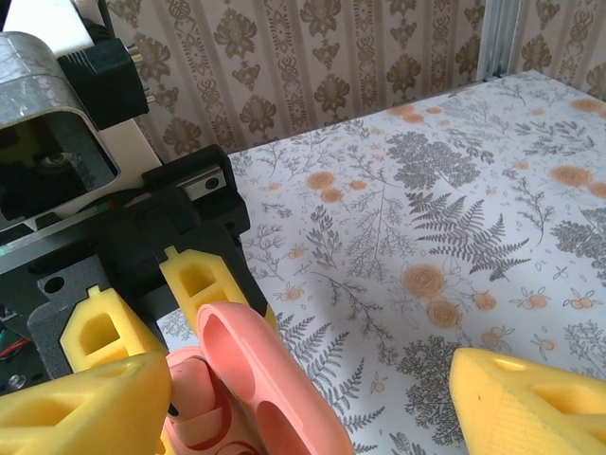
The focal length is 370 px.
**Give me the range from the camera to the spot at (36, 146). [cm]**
8.8

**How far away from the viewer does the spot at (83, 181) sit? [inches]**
4.2

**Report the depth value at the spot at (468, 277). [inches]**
14.1

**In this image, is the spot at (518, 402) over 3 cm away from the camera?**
Yep.

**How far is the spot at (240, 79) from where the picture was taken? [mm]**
627

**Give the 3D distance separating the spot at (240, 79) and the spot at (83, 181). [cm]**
57.4

